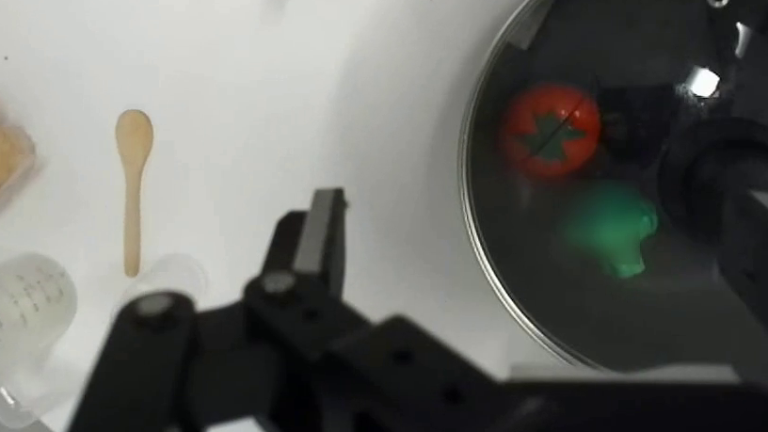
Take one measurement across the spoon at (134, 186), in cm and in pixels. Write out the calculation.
True span ≈ 13.0 cm
Edges: (134, 110), (134, 276)
Span in the image = 276 − 110 = 166 px
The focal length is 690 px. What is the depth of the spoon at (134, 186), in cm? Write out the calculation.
Depth = focal length × true span / span in the image = 690 × 13.0 / 166 = 54.0 cm
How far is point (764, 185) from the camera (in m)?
0.286
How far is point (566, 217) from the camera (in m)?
0.430
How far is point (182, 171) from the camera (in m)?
0.514
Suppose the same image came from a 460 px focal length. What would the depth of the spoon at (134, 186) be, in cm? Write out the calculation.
Depth = focal length × true span / span in the image = 460 × 13.0 / 166 = 36.0 cm
